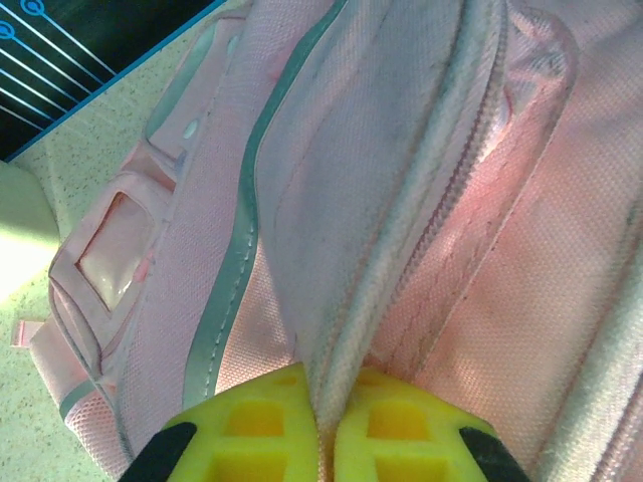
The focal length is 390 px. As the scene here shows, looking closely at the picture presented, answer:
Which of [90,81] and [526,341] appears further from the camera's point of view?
[90,81]

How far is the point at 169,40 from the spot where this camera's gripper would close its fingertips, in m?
0.448

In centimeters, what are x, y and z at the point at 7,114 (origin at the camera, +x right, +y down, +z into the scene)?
(-34.1, -13.6, 42.0)

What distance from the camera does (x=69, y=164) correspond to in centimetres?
41.4

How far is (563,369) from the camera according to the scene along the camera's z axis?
3.19 inches

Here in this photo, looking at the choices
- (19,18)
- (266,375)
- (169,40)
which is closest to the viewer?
(266,375)

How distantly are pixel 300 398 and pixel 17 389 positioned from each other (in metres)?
0.425

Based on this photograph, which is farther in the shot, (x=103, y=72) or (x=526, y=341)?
(x=103, y=72)

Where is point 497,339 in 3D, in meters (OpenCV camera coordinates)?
(0.041, 0.023, 0.090)

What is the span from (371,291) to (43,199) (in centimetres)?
45.3

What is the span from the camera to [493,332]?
9.1 centimetres

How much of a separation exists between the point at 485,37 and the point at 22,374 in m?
0.465

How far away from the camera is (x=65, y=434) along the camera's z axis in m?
0.340

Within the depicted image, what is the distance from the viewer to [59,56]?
397 mm

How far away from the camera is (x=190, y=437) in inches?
2.37

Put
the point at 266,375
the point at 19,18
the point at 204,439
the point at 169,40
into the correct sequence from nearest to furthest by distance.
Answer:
the point at 204,439 → the point at 266,375 → the point at 19,18 → the point at 169,40

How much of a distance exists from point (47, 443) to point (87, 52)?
0.383m

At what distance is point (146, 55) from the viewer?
42.8 cm

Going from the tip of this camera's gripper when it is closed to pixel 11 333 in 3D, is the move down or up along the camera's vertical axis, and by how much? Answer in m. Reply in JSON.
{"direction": "down", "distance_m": 0.059}

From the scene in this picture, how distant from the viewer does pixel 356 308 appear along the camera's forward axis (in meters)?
0.069

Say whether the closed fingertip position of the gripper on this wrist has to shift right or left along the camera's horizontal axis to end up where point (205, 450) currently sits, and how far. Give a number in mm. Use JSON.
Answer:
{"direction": "left", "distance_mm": 18}

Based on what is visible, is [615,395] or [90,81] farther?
[90,81]

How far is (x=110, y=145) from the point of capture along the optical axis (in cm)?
40.3

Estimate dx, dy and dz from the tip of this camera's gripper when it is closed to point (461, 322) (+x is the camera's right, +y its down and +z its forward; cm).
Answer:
(3.3, -1.4, 0.2)

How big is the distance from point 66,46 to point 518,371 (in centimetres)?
48.6

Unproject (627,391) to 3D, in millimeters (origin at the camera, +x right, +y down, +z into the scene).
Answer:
(59, 29, 75)
